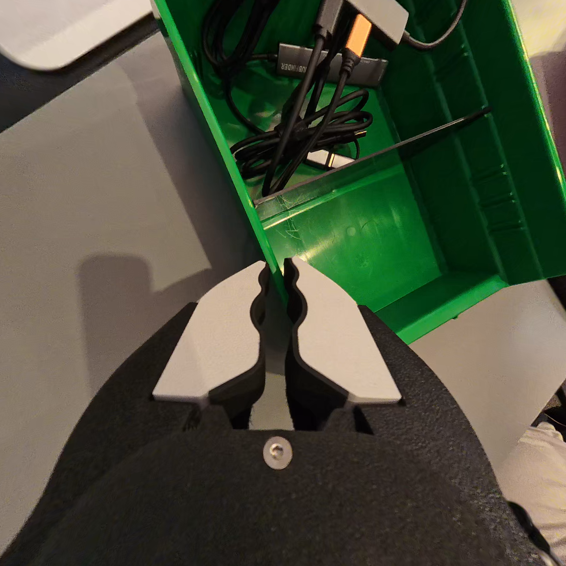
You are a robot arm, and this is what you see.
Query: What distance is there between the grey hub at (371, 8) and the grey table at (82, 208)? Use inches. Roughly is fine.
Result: 9
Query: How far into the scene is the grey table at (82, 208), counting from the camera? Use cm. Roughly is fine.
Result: 19
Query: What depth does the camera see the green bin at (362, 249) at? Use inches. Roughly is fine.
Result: 10
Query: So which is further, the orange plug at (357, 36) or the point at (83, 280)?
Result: point at (83, 280)
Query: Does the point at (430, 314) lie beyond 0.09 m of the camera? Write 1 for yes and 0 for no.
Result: 1
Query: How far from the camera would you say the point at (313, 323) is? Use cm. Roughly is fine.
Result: 9
